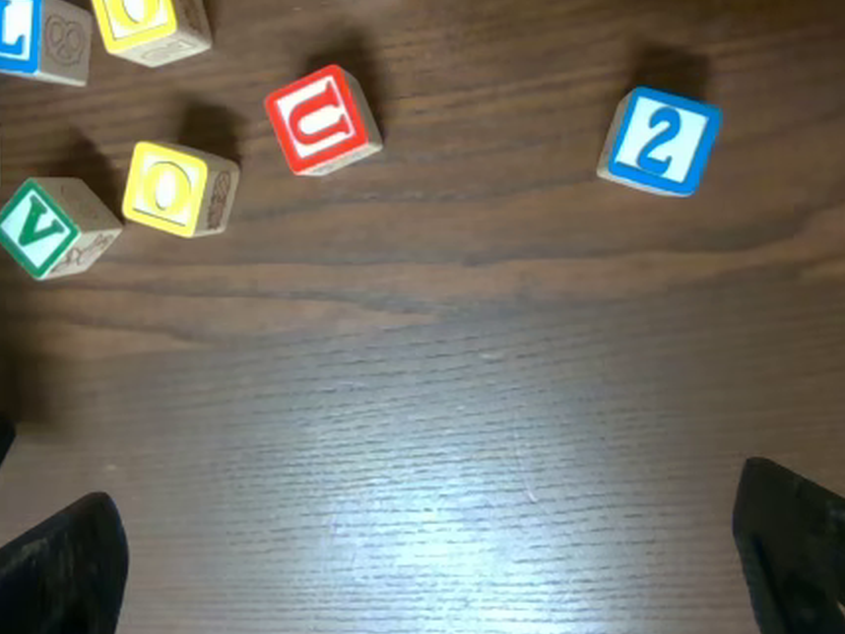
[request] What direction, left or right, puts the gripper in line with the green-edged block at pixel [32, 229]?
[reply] Left.
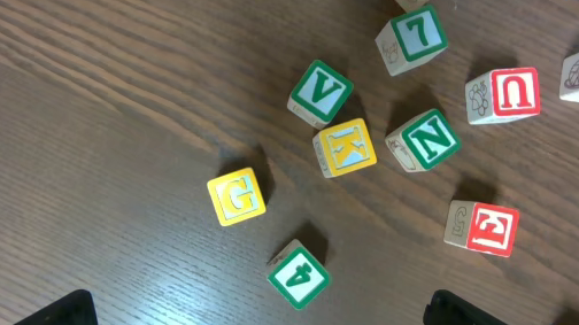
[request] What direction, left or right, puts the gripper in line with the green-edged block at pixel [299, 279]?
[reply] Right.
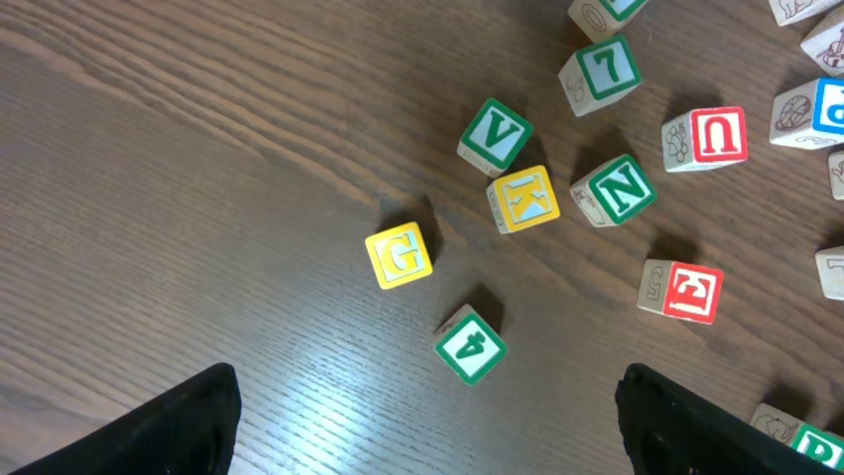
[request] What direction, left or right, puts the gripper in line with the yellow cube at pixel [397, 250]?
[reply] Left.
